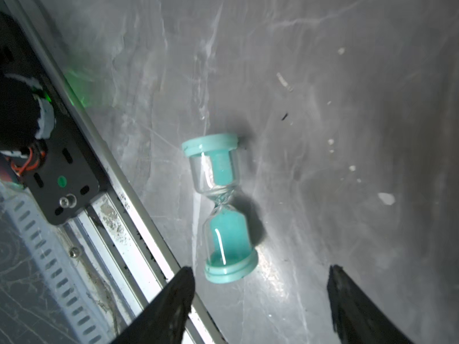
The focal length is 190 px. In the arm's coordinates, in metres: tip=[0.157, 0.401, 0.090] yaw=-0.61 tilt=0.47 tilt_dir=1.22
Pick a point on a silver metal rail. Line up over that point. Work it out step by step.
Silver metal rail: pixel (138, 209)
Spot straight below the gripper: (266, 226)
Error right in the image ≈ -0.128 m
Error up in the image ≈ 0.010 m
Image right, in the arm's axes = (cos(yaw), sin(yaw)) = (cos(-0.61), sin(-0.61)) = (0.820, -0.573)
Image up, in the arm's axes = (-sin(yaw), cos(yaw)) = (0.573, 0.820)
Move = error right · image right + error up · image up = -0.128 · (0.820, -0.573) + 0.010 · (0.573, 0.820) = (-0.099, 0.082) m
Goal = tip + move = (0.157, 0.401) + (-0.099, 0.082) = (0.058, 0.483) m
Length of the move = √((-0.099)² + 0.082²) = 0.129 m
Lined up before the move (within 0.02 m)? 0.129 ≥ 0.02, so no
